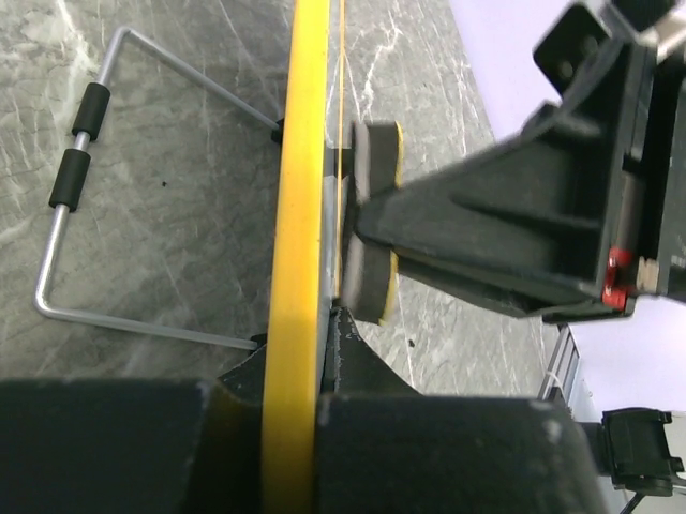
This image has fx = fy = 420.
The point at 281,97 lies at roughly 12.0 in from the camera.
Measured from the camera, the point at 435,157 is 19.3 in away.
The estimated distance from the point at 281,97 to the eraser at 376,287 is 8.3 in.
